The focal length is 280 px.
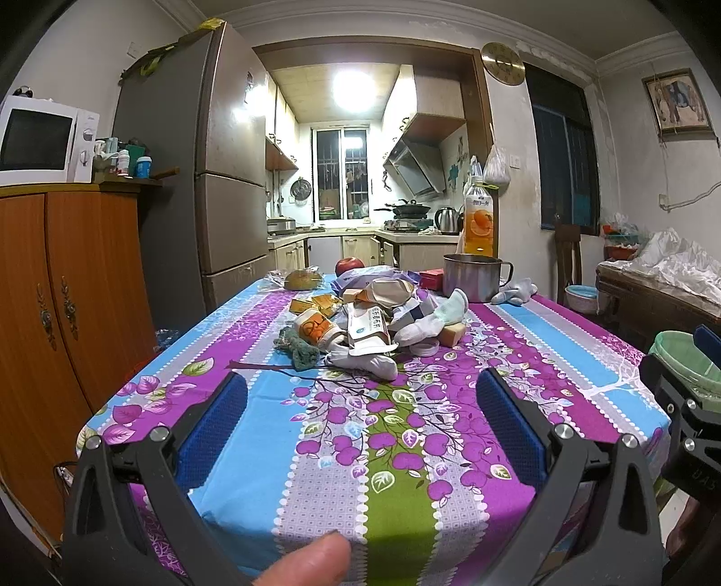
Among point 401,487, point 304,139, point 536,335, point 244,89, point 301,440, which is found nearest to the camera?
point 401,487

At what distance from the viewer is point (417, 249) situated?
5.816ft

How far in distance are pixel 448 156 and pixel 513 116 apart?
0.816 m

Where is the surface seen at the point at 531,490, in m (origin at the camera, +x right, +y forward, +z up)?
(0.119, 0.132, -0.136)

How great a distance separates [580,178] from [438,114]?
1.238 m

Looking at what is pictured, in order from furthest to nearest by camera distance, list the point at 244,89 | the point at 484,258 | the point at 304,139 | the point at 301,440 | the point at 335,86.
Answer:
1. the point at 304,139
2. the point at 335,86
3. the point at 244,89
4. the point at 484,258
5. the point at 301,440

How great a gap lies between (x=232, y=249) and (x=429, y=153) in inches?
78.73

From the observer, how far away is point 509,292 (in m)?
0.535

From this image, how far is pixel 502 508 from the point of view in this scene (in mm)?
124

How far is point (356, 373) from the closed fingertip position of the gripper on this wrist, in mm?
186

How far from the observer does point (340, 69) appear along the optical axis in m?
1.839

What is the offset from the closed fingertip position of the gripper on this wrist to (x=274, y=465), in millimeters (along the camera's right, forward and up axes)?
(-68, 45, -94)

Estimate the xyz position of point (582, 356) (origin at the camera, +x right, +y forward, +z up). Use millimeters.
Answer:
(312, 294, -84)

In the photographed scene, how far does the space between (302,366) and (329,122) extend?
385.3cm

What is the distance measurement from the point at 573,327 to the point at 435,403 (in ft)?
1.142

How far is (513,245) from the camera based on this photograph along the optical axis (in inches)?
59.74

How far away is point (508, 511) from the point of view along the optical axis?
0.396 ft

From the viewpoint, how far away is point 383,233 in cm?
232.0

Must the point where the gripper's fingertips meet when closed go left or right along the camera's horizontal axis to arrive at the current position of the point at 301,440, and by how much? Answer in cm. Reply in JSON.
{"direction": "left", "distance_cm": 5.2}

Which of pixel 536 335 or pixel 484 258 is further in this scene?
pixel 484 258

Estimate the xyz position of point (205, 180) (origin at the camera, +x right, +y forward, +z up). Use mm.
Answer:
(-518, 736, 383)

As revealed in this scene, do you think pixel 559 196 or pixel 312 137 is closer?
pixel 559 196

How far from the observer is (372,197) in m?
3.569

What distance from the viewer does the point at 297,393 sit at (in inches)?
10.69

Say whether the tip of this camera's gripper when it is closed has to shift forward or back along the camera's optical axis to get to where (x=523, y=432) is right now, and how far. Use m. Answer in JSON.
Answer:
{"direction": "back", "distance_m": 0.063}

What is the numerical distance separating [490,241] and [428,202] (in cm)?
225.7
